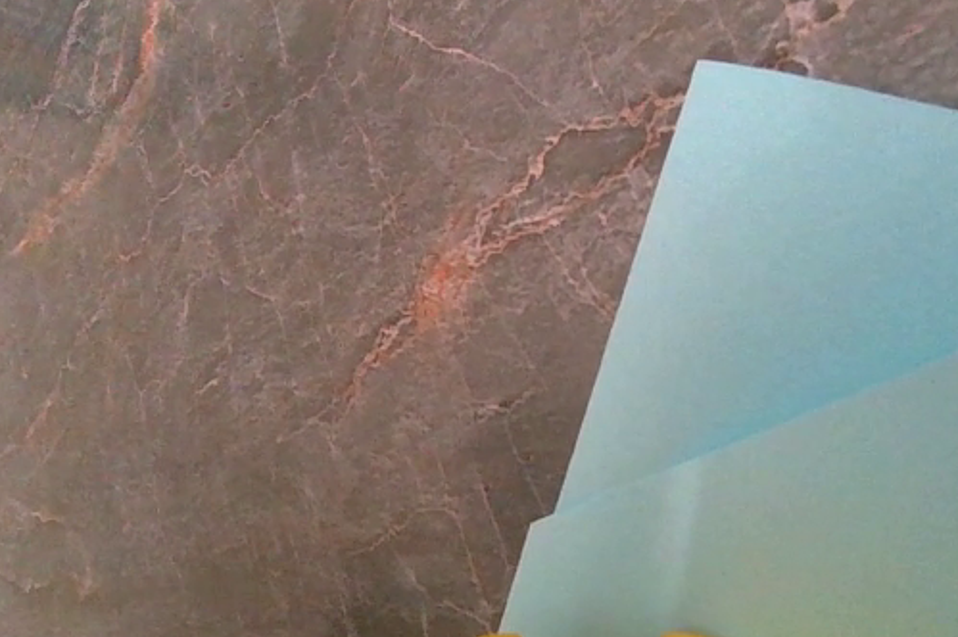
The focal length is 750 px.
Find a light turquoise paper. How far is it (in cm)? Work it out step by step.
Position in the image: (841, 238)
Endpoints: (776, 73), (894, 375)
Size in pixels = √((894 - 776)² + (375 - 73)²) = 324 px
Actual size ≈ 3.6 cm
Depth = focal length · actual size / size in pixels = 750 · 3.6 / 324 = 8.3 cm
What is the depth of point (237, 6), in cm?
14.8
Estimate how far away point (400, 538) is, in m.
0.125
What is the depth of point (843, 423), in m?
0.079
